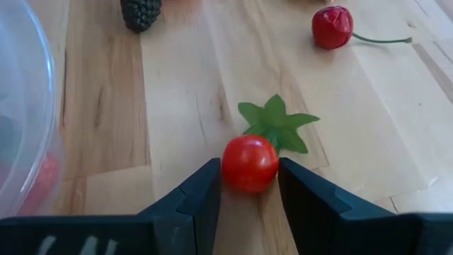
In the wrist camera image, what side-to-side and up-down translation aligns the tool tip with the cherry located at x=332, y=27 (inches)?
right by 1.9 in, up by 2.5 in
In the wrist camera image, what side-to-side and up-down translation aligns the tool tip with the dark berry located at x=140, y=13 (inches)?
left by 2.5 in, up by 2.8 in
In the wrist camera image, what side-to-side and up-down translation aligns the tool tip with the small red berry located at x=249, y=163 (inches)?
left by 0.1 in, up by 0.3 in
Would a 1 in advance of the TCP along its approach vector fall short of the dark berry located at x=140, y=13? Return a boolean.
true
